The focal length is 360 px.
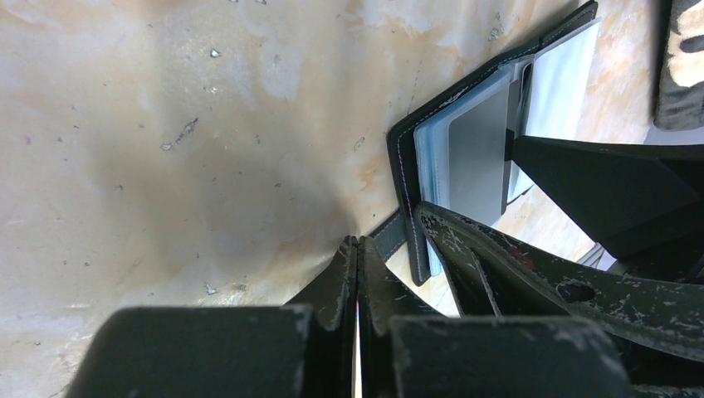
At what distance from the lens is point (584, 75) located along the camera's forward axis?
0.675 ft

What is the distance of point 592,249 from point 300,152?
22.67 inches

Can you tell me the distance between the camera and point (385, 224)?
16.4cm

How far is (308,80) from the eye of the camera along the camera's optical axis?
0.355 feet

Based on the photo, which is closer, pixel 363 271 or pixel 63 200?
pixel 63 200

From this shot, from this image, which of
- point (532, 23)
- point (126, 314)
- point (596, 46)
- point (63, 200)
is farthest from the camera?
point (596, 46)

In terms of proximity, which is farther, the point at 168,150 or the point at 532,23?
the point at 532,23

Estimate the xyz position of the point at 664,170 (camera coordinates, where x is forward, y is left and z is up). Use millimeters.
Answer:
(145, -125, 12)

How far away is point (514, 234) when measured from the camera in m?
0.28

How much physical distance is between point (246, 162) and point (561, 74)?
17.3 cm

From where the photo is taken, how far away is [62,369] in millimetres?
94

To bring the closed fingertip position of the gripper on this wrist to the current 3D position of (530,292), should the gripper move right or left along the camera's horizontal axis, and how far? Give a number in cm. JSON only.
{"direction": "right", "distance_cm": 5.3}

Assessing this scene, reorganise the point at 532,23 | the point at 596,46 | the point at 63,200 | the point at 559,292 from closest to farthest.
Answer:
the point at 63,200, the point at 559,292, the point at 532,23, the point at 596,46

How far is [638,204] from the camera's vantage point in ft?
0.52

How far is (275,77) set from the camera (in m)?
0.10

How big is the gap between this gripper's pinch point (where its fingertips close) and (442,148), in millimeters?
54

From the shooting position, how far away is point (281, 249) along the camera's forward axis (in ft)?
0.42

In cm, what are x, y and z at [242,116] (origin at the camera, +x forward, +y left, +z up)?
(9.9, 3.2, 2.3)

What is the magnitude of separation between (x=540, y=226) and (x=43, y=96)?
34.1 cm

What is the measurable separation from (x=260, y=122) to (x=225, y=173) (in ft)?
0.06

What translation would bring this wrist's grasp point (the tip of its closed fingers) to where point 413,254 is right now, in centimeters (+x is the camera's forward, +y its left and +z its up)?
(3.6, -2.9, -1.0)

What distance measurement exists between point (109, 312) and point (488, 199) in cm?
17.6

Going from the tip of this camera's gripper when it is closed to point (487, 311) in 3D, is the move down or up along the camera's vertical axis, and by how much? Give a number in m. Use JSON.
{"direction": "down", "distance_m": 0.025}

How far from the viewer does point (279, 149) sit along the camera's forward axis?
112 millimetres

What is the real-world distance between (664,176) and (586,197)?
3.4 cm

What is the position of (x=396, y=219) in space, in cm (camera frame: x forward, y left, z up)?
(16.7, -1.8, -0.9)

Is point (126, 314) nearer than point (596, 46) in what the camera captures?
Yes
